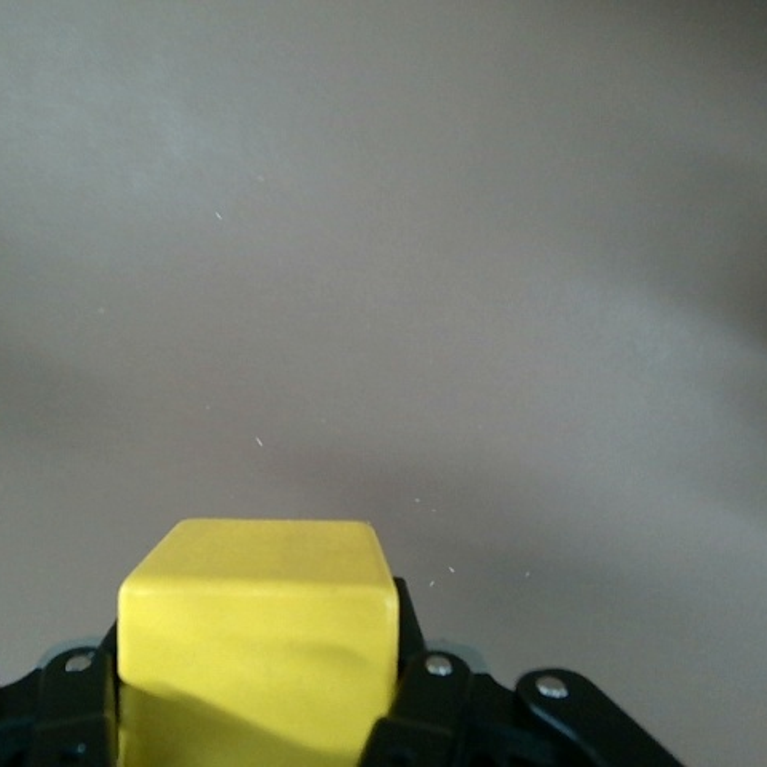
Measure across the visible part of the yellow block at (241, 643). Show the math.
True span ~ 4.9 cm
Edge pixels: (119, 643), (397, 643)
Span in pixels = 397 - 119 = 278 px
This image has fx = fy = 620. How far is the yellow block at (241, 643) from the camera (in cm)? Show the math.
Depth = focal length * true span / span in pixels = 620 * 4.9 / 278 = 10.9 cm
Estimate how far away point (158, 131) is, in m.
0.37
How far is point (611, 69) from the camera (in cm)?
36.3
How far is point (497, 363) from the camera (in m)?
0.39
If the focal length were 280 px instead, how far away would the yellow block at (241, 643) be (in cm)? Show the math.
Depth = focal length * true span / span in pixels = 280 * 4.9 / 278 = 4.9 cm
